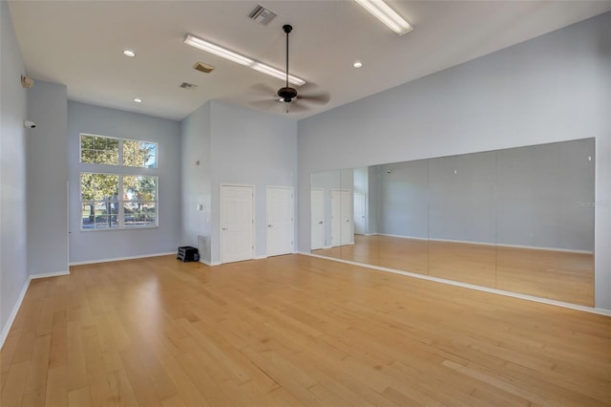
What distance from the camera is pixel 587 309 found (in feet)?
12.3

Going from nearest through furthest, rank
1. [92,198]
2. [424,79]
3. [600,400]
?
[600,400], [424,79], [92,198]

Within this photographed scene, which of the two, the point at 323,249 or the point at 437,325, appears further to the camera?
the point at 323,249

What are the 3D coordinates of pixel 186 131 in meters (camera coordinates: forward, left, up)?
(8.06, 3.49, 2.12)

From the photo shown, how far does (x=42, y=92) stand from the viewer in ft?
18.5

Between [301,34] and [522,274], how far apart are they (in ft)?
17.0

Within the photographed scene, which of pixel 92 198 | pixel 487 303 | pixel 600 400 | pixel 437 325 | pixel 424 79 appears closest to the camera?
pixel 600 400

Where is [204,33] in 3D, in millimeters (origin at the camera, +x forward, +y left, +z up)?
(4012, 1472, 2477)

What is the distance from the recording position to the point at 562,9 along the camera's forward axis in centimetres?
359

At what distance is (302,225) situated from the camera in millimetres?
8273

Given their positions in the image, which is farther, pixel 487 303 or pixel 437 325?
pixel 487 303

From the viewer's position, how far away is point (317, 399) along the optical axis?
206 cm

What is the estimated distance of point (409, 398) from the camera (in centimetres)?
206

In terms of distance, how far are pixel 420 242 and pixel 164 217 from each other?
23.2 ft

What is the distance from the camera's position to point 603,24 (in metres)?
3.70

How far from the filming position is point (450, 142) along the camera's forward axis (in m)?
5.18

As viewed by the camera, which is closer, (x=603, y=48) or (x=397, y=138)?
(x=603, y=48)

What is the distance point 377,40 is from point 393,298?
4.00 metres

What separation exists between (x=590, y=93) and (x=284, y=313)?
519 centimetres

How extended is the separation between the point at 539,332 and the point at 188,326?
13.5 feet

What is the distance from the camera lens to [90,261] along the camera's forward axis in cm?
698

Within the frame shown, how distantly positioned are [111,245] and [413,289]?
24.6ft

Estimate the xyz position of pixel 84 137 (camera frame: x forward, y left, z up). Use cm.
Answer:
(706, 569, 171)
